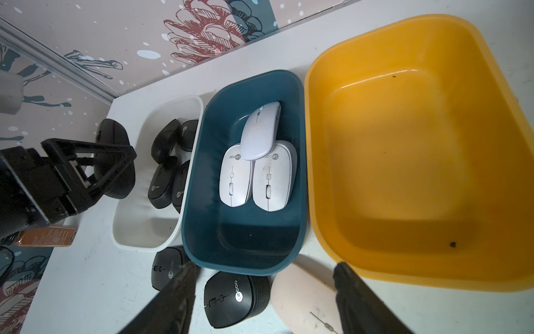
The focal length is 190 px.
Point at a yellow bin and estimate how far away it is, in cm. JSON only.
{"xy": [404, 162], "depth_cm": 22.0}
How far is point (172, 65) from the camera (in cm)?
55.2
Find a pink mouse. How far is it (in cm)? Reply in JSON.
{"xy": [306, 300], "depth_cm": 19.7}
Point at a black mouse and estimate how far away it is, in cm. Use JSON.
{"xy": [231, 300], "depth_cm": 22.3}
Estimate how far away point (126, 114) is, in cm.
56.3
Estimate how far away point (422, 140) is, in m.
0.22
